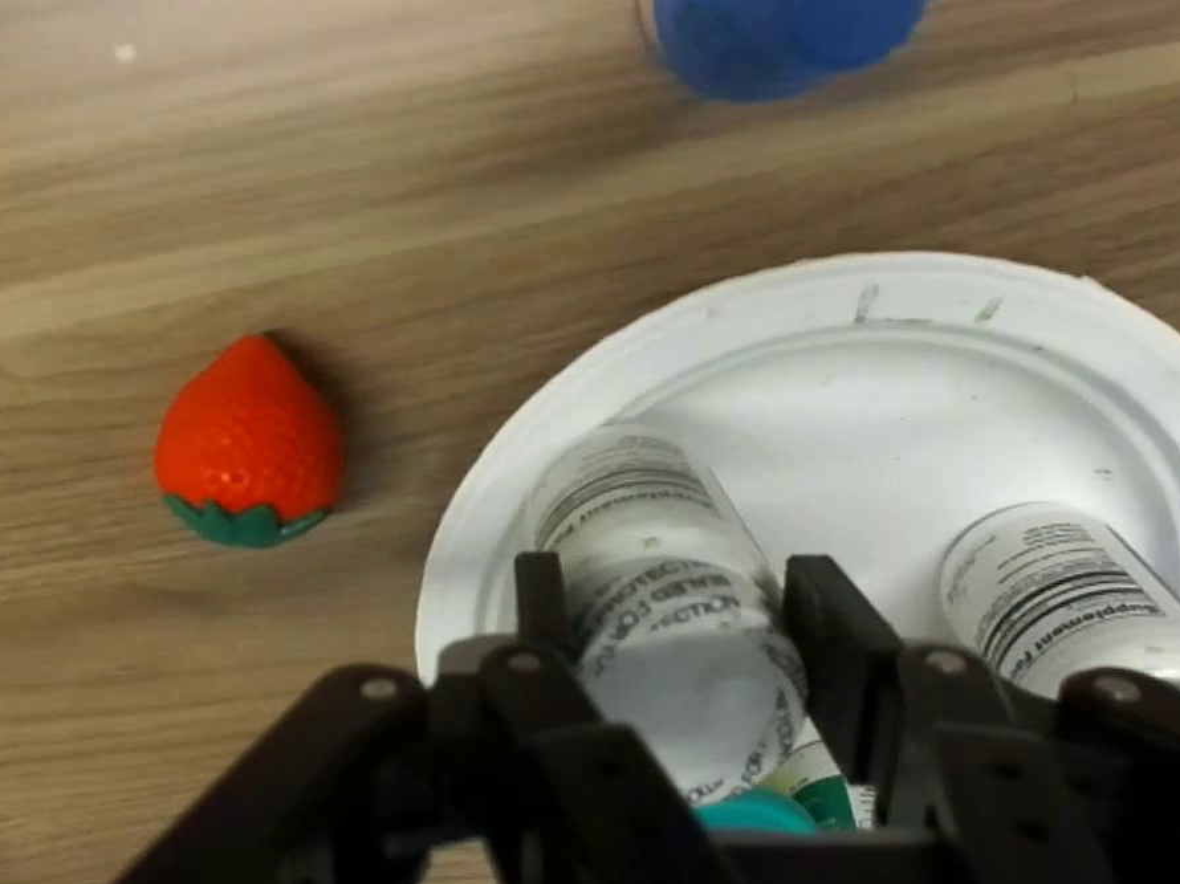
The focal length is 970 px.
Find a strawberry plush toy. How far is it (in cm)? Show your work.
Position in the image: (252, 438)
Edge pixels: (188, 382), (313, 527)
Apparent size = sqrt((313 - 188)^2 + (527 - 382)^2) = 191 px
Physical size: about 4.3 cm
Distance = focal length * physical size / apparent size = 970 * 4.3 / 191 = 21.8 cm
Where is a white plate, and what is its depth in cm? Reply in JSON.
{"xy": [920, 284], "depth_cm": 20.5}
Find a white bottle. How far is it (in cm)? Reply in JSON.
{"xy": [637, 498], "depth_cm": 18.4}
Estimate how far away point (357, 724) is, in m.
0.110
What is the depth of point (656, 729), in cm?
15.2
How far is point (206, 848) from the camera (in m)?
0.091
